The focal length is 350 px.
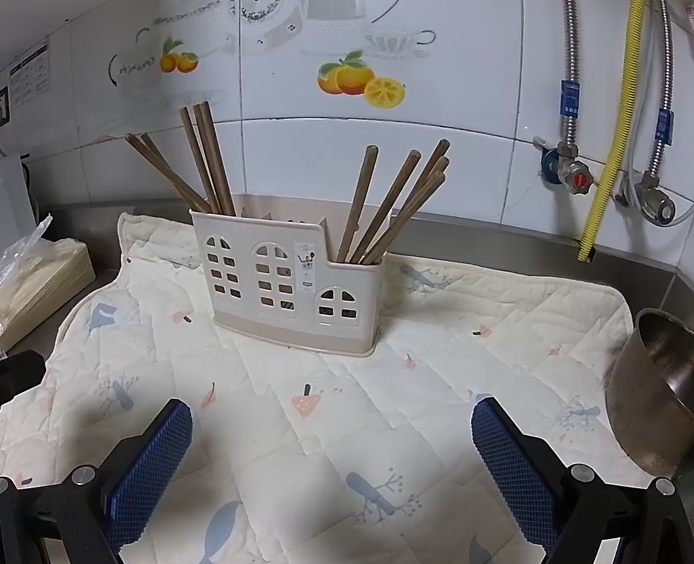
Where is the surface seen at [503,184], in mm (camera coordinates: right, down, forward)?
(189, -119, 381)

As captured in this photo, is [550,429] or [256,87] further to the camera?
[256,87]

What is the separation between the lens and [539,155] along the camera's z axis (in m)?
0.352

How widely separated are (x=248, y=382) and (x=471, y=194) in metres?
0.329

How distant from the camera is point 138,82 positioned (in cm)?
37.9

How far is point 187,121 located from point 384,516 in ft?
1.162

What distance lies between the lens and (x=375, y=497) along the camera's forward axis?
0.223m

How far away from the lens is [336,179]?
0.419m

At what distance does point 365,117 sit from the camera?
37.5 cm

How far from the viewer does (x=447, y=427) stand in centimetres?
28.1

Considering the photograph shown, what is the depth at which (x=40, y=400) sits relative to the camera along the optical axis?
0.251 m

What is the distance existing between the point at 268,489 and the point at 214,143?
286mm

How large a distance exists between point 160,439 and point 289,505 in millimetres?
176

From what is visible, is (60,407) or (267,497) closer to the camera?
(267,497)

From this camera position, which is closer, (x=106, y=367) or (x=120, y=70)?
(x=106, y=367)

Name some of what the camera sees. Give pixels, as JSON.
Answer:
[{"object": "steel bowl", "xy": [682, 389]}]

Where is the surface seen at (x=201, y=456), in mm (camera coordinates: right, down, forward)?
(-119, 143, 243)

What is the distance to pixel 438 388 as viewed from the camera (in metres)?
0.322
